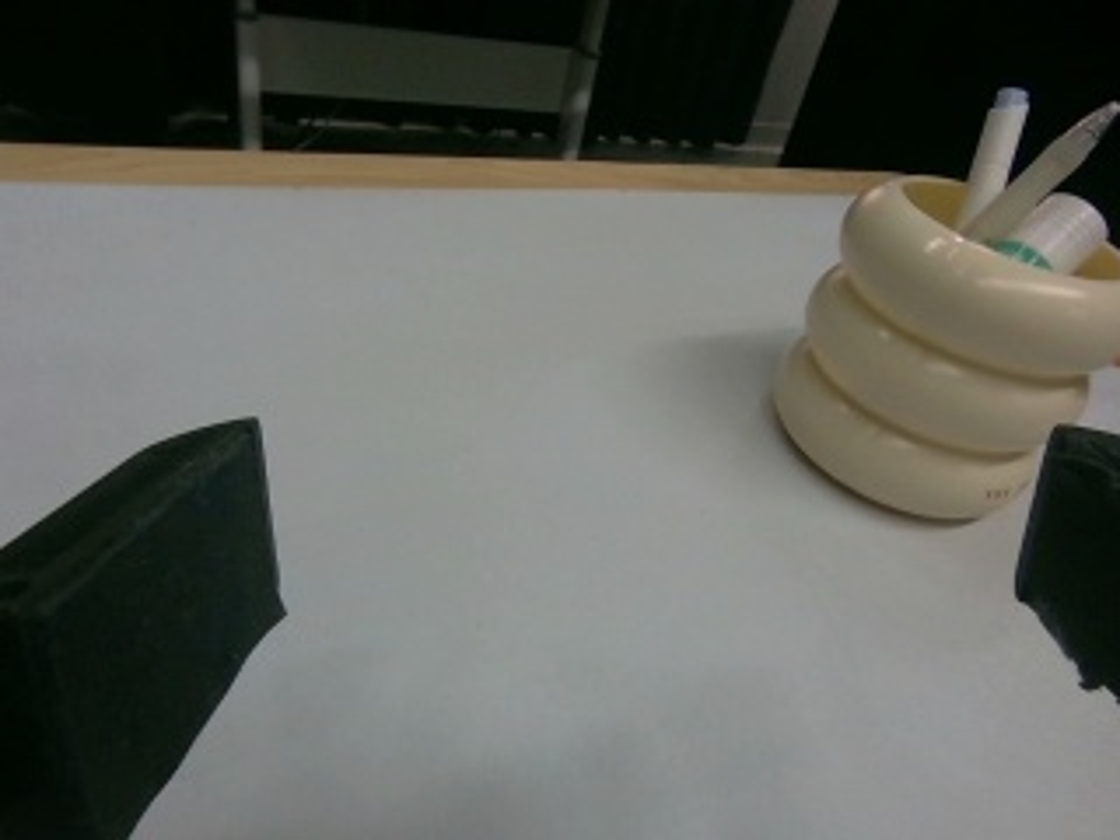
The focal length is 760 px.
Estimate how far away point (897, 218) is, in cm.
24.9
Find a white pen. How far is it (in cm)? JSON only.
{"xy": [1065, 152], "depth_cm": 25.2}
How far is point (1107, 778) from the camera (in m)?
0.209
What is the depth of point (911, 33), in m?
1.220
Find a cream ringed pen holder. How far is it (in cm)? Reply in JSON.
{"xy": [946, 355], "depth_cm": 24.6}
